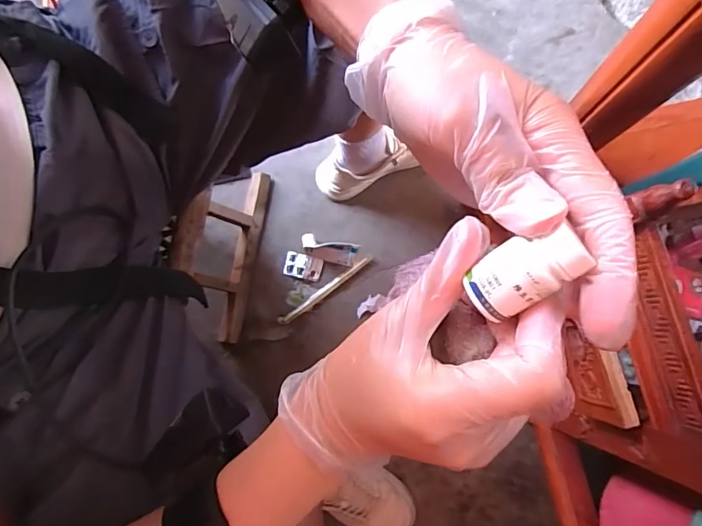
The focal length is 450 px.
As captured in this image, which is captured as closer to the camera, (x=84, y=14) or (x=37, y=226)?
(x=37, y=226)

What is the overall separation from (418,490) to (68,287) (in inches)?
27.30

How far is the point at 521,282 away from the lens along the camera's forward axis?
17.5cm

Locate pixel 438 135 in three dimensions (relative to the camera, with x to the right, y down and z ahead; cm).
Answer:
(3.6, -5.4, 18.7)

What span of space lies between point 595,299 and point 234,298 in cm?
74.1

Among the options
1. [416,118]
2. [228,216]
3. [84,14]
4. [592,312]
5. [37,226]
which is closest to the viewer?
[592,312]

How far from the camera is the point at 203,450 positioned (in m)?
0.271

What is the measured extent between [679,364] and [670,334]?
2.7 cm

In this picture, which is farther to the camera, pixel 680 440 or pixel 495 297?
pixel 680 440

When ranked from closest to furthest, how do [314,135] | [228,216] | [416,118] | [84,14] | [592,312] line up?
[592,312], [416,118], [84,14], [314,135], [228,216]

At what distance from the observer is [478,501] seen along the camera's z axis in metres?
0.825

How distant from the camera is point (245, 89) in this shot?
458 millimetres

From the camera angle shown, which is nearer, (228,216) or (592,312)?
(592,312)

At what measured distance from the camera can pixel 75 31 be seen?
16.39 inches

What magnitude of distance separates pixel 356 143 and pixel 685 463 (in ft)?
1.875

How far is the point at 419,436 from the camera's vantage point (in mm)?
179

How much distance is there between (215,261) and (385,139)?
1.306 ft

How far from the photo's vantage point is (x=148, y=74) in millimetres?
438

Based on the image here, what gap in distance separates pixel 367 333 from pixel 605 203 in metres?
0.114

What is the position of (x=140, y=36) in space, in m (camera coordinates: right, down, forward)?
(-0.203, -0.219, 0.430)

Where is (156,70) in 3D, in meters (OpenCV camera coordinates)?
(-0.193, -0.191, 0.440)

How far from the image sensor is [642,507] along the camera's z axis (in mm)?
600

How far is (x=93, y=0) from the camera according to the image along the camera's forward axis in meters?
0.410
